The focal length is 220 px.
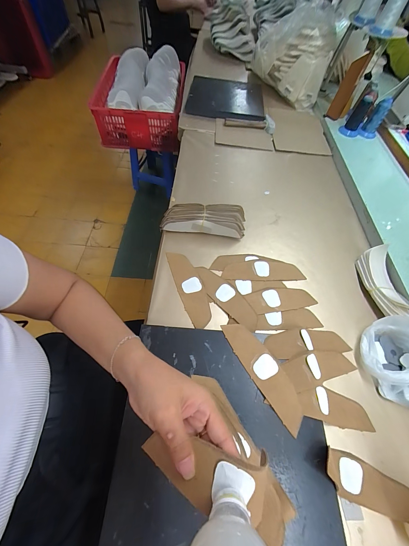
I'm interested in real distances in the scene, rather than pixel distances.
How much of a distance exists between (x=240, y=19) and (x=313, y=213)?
3.701 ft

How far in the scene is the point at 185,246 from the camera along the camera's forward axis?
0.535 m

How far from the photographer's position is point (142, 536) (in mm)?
269

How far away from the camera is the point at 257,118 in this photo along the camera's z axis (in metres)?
0.824

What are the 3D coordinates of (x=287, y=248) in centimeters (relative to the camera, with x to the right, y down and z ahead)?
(20.4, -6.0, 55.1)

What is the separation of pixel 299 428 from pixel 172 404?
24.5cm

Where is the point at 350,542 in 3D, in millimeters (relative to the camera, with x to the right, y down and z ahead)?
(193, 355, 297)

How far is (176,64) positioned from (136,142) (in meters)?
0.527

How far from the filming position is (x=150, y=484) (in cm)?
29.5

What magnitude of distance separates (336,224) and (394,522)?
584 millimetres

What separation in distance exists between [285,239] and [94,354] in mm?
479

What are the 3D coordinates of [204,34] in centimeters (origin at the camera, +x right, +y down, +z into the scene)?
(-0.1, -138.3, 130.8)

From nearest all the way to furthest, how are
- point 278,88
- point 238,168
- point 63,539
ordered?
point 63,539 → point 238,168 → point 278,88

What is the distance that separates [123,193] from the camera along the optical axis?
5.177ft

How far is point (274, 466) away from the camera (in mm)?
315

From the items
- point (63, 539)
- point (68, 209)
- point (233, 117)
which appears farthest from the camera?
point (68, 209)

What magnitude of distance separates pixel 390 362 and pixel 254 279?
0.291m

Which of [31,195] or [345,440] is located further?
[31,195]

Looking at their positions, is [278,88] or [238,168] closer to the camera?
[238,168]

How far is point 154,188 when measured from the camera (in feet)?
5.267

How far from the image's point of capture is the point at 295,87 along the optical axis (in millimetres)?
904

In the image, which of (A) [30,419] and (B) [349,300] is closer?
(A) [30,419]

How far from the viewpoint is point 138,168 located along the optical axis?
1509 mm
